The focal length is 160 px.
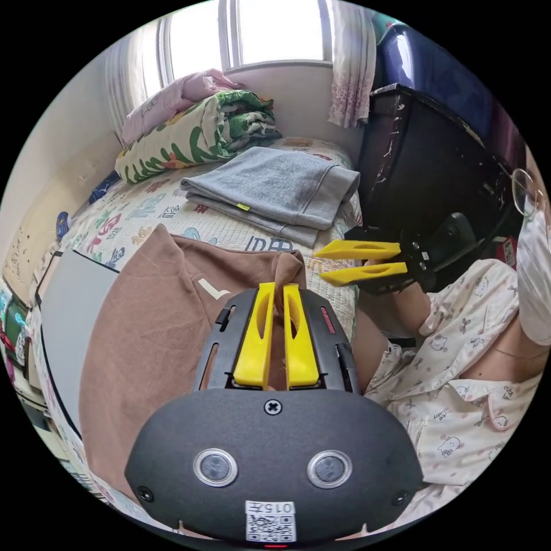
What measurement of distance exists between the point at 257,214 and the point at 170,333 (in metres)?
0.342

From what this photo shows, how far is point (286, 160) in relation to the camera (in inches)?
17.61

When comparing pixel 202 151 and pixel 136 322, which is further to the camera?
pixel 202 151

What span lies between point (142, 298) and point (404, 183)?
2.914 feet

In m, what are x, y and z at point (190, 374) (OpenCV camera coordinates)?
(-0.130, 0.136, 0.193)

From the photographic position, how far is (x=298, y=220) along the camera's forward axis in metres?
0.376

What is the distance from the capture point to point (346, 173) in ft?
1.313

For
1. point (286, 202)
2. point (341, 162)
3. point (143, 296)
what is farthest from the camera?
point (341, 162)

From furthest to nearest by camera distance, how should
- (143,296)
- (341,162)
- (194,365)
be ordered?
(341,162)
(143,296)
(194,365)

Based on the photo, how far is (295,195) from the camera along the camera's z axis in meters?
0.401

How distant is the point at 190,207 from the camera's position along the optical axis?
48.2 cm

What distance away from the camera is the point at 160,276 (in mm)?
297

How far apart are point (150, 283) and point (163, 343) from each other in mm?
151

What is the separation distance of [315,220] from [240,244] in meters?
0.192

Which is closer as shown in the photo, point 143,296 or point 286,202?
point 143,296

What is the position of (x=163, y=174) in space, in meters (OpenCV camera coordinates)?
(-0.771, -0.719, 0.772)

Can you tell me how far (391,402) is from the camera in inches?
14.86

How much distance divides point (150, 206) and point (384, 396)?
4.078 ft

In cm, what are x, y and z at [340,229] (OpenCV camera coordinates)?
(17.1, -14.3, 41.1)

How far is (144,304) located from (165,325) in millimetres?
81

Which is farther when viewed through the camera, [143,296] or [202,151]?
[202,151]

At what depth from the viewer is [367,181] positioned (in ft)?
2.142

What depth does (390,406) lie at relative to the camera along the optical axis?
371mm
